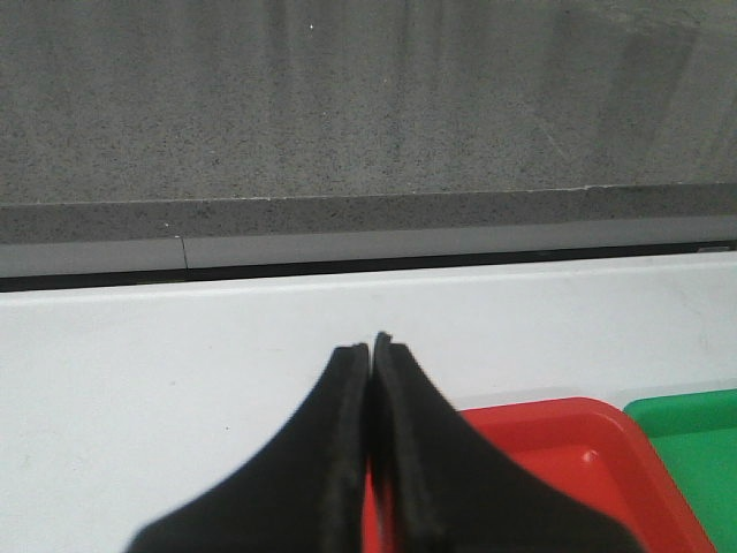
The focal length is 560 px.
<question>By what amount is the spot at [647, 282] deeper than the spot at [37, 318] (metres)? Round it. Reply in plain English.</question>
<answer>Around 0.09 metres, I think.</answer>
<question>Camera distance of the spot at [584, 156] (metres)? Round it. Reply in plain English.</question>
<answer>I'd estimate 0.58 metres.</answer>
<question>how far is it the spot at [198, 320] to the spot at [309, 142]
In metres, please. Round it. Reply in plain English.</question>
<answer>The distance is about 0.20 metres.</answer>
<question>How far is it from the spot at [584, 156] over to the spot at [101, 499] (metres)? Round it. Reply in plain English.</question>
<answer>Around 0.52 metres.</answer>
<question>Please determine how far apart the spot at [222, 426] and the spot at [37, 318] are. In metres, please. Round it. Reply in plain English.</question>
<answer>Best guess: 0.20 metres.</answer>
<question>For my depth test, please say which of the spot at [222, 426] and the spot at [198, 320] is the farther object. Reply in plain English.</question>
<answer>The spot at [198, 320] is the farther one.</answer>
